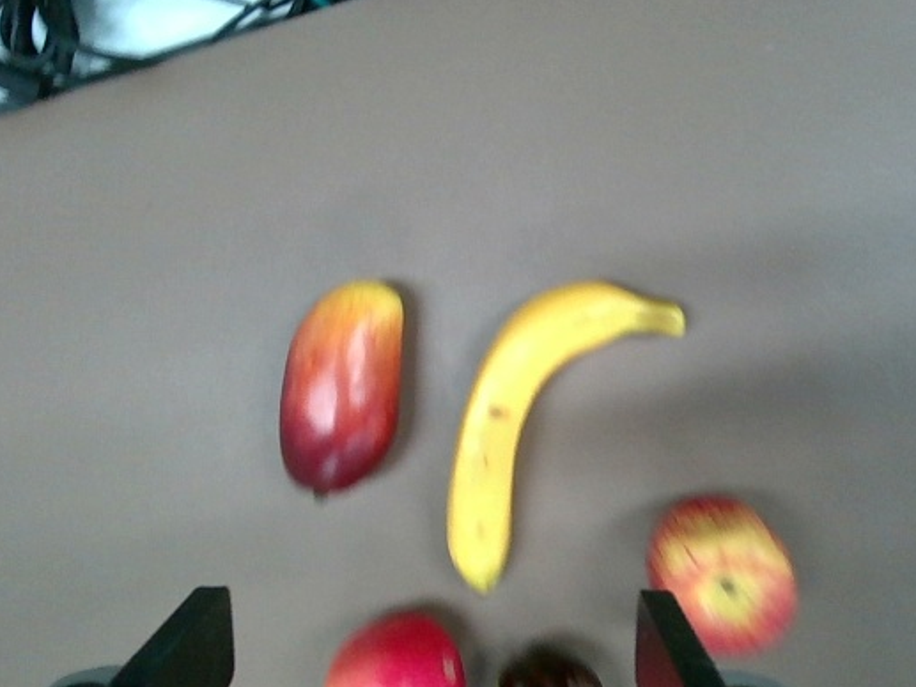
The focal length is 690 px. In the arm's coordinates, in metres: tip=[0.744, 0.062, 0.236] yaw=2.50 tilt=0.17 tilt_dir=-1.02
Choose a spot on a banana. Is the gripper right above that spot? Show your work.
Banana: at (516, 431)
Where the gripper would land: (524, 460)
Offset right in the picture: about -0.001 m
Offset up in the picture: about 0.022 m
Picture right, in the arm's axes = (cos(yaw), sin(yaw)) = (cos(2.50), sin(2.50)) = (-0.801, 0.598)
Picture up, in the arm's axes = (-sin(yaw), cos(yaw)) = (-0.598, -0.801)
Move = offset right * picture right + offset up * picture up = -0.001 * (-0.801, 0.598) + 0.022 * (-0.598, -0.801) = (-0.012, -0.018) m
New position = tip + move = (0.744, 0.062) + (-0.012, -0.018) = (0.732, 0.044) m
Distance to move = sqrt((-0.012)^2 + (-0.018)^2) = 0.022 m
Lined up (within 0.02 m)? 0.022 >= 0.02, so no
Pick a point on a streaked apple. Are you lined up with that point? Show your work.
Streaked apple: at (723, 576)
Where the gripper would land: (524, 460)
Offset right in the picture: about 0.100 m
Offset up in the picture: about -0.045 m
Picture right, in the arm's axes = (cos(yaw), sin(yaw)) = (cos(2.50), sin(2.50)) = (-0.801, 0.598)
Picture up, in the arm's axes = (-sin(yaw), cos(yaw)) = (-0.598, -0.801)
Move = offset right * picture right + offset up * picture up = 0.100 * (-0.801, 0.598) + (-0.045) * (-0.598, -0.801) = (-0.053, 0.096) m
New position = tip + move = (0.744, 0.062) + (-0.053, 0.096) = (0.691, 0.158) m
Distance to move = sqrt((-0.053)^2 + 0.096^2) = 0.110 m
Lined up (within 0.02 m)? 0.110 >= 0.02, so no
